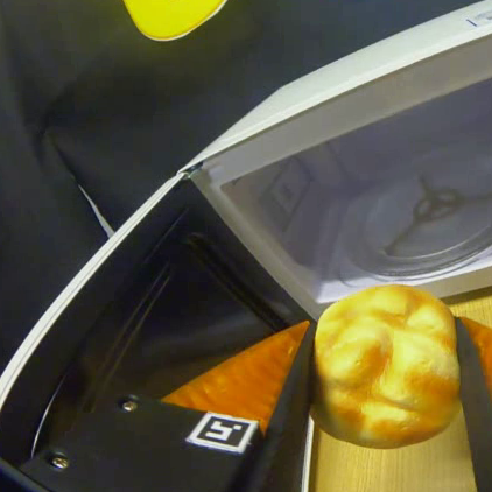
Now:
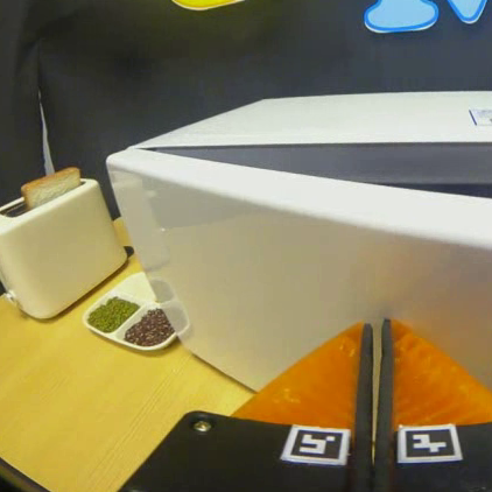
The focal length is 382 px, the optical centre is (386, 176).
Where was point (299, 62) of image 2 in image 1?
[297, 43]
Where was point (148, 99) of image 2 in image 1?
[176, 131]
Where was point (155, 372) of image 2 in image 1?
hidden
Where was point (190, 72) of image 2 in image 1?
[203, 91]
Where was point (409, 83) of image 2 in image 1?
[407, 24]
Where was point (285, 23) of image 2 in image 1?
[267, 15]
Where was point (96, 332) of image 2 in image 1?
hidden
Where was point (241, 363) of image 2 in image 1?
hidden
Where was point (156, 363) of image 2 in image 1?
hidden
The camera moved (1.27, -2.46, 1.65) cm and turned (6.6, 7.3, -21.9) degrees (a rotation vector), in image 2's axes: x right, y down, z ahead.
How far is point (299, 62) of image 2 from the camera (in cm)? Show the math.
In image 1: (297, 43)
Lens distortion: too large to triangulate
Depth: about 56.8 cm
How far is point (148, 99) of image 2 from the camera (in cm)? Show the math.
In image 1: (176, 131)
Lens distortion: too large to triangulate
Depth: about 62.0 cm
